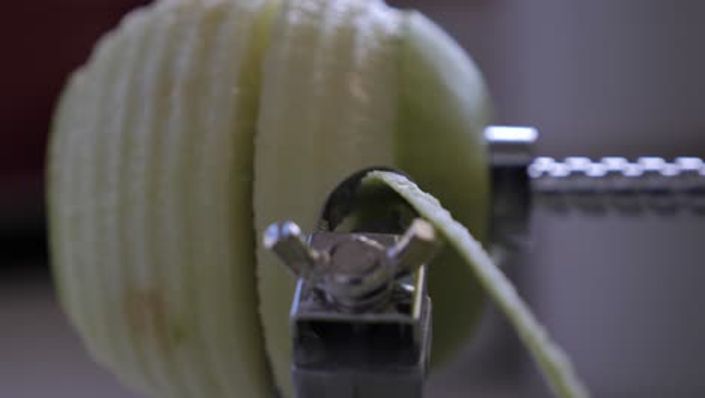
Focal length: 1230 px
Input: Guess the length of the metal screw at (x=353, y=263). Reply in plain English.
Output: The true length of the metal screw at (x=353, y=263), not its pixel size, is 2.3 centimeters.
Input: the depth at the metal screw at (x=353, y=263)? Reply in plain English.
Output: The camera sees the metal screw at (x=353, y=263) at a depth of 17.4 centimeters.
